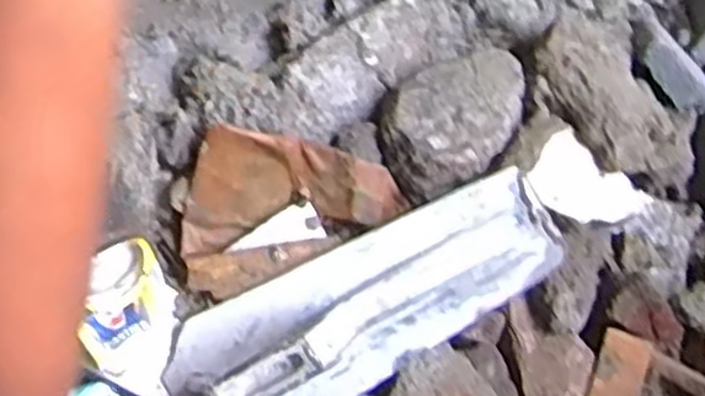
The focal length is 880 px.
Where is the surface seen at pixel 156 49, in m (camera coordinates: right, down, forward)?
(-0.147, -0.111, 0.660)

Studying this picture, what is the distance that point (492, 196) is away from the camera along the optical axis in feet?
2.090

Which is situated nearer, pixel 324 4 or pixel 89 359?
pixel 89 359

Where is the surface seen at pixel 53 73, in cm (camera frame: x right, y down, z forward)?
(-9.2, -3.9, 26.9)

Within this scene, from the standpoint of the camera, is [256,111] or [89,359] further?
[256,111]

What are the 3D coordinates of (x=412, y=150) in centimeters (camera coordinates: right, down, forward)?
(4.3, -3.4, 64.5)

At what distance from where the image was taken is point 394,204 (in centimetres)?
65.5

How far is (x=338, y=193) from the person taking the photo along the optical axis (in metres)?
0.653

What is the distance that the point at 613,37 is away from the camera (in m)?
0.723

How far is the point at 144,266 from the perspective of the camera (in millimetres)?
602

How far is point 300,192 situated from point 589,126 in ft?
0.721

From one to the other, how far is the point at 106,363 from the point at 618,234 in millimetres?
401

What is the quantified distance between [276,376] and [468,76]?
0.884ft

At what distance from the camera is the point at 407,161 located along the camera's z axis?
64.8 centimetres

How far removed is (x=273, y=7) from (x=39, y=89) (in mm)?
421

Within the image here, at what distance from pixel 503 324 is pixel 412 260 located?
0.083m

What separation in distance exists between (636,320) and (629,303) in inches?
0.62

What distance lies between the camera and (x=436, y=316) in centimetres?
63.1

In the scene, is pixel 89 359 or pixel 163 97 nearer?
pixel 89 359

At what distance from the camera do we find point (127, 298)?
593 mm

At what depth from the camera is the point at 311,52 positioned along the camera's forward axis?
0.656m
